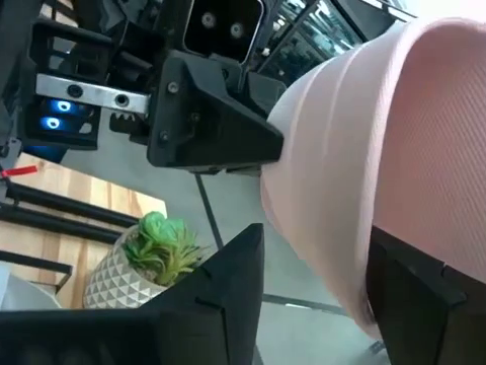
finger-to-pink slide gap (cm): 7.7
